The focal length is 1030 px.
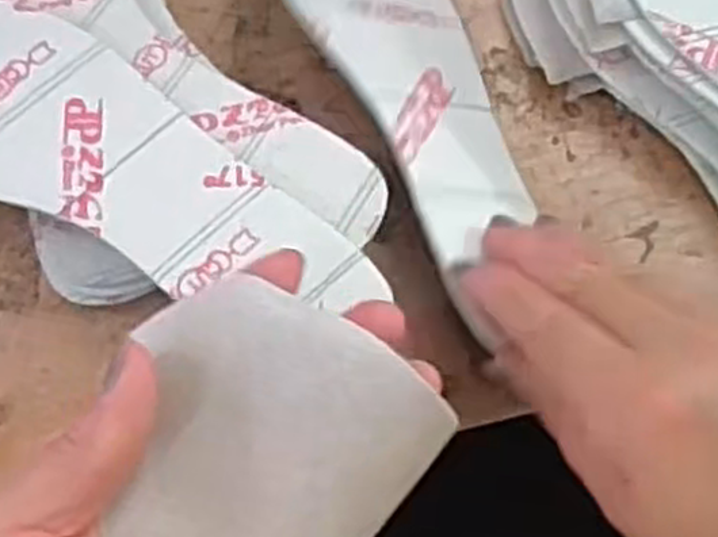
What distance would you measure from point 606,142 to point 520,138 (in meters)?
0.033

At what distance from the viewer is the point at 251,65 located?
0.417 metres

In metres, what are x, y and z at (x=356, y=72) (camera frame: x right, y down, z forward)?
(-0.001, -0.072, 0.376)

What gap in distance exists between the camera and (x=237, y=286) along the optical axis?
269mm

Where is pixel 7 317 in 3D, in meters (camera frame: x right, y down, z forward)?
(-0.129, 0.018, 0.370)

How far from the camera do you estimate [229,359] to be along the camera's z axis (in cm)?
26.6

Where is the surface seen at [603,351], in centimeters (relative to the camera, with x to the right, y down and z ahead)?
(6.8, 2.3, 28.9)

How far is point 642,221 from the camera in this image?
38.5 cm

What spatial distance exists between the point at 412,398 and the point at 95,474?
81 mm

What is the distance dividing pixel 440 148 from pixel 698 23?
0.104 meters

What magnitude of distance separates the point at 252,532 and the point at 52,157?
161 millimetres

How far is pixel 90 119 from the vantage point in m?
0.363

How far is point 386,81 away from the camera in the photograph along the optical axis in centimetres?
38.1

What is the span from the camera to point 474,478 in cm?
43.6

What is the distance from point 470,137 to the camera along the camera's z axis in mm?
388

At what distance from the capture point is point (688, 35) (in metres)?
0.375
